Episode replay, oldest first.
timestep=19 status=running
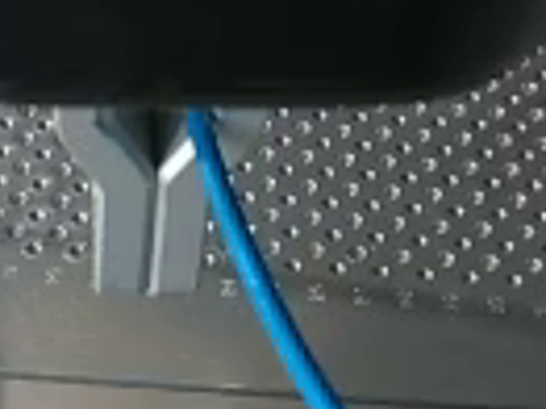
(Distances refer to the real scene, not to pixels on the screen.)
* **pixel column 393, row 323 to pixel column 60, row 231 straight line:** 156 mm
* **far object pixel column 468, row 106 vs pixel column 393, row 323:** pixel column 468, row 106
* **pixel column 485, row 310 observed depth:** 598 mm
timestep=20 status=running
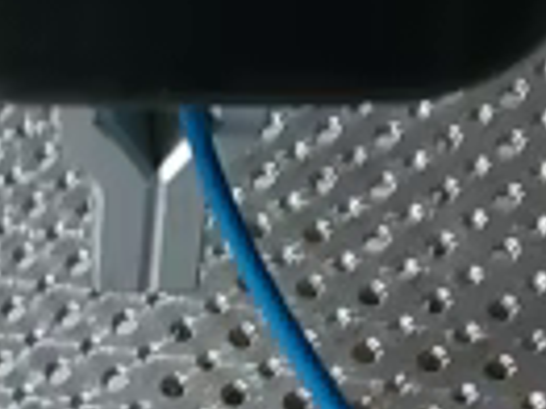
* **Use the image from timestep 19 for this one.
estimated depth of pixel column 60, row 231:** 587 mm
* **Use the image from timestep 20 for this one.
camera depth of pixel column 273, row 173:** 456 mm
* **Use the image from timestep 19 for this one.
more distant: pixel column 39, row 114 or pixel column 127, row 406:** pixel column 39, row 114
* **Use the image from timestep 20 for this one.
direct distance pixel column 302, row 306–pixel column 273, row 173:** 51 mm
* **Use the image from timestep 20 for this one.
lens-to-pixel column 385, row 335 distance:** 430 mm
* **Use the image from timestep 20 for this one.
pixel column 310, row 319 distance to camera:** 434 mm
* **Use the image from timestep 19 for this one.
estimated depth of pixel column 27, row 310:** 555 mm
